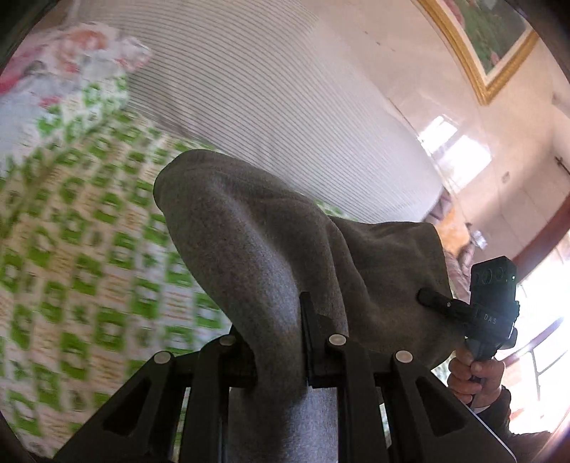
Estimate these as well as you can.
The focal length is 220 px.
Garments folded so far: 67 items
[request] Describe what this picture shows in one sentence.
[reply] A wide-angle view over a bed with a patterned sheet shows a dark grey-brown garment held up in front of the camera, with a hand and another black gripper device at the right.
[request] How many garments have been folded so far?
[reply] 67 items
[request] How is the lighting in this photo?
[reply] Bright, with glare on the wall
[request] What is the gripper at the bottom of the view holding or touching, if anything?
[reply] A dark grey-brown piece of clothing
[request] Give me the depth of the striped white headboard cushion at (303, 106). I need it in m. Tell me briefly.
[reply] Looks like 0.43 m.
[request] Tell me the distance from the viewpoint to the point at (217, 250). I need it in m. Tell me briefly.
[reply] 0.10 m, roughly.
[request] The grey pants at (257, 242) are how far from the camera in m? Tell me briefly.
[reply] About 0.11 m from the camera.
